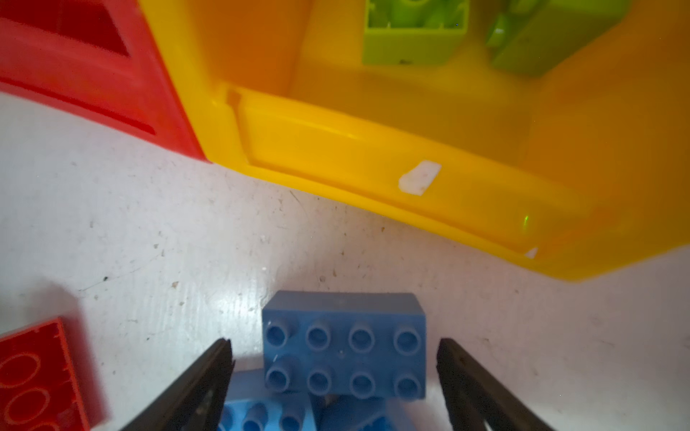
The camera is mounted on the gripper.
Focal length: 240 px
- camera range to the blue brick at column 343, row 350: 9.6cm
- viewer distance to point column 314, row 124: 6.1cm
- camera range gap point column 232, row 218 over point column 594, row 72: 4.0cm
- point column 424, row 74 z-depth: 9.7cm
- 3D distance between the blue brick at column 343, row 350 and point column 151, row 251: 10.5cm
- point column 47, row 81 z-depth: 8.1cm
